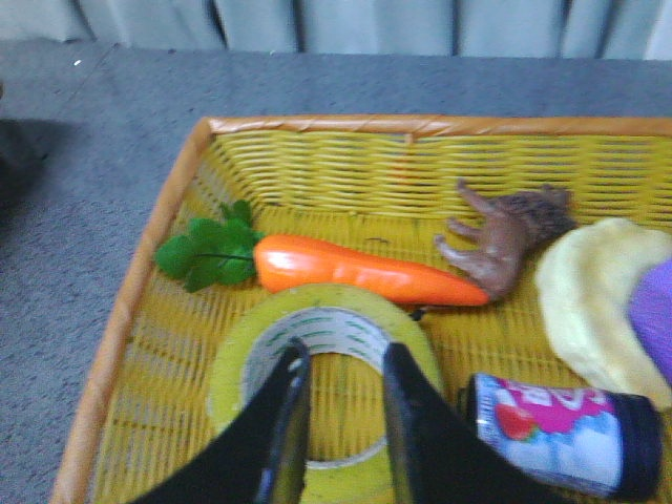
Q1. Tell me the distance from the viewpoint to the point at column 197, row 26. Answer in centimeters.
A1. ~54.5 cm.

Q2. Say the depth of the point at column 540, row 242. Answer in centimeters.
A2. ~33.4 cm.

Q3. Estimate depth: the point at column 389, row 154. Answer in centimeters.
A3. ~36.1 cm.

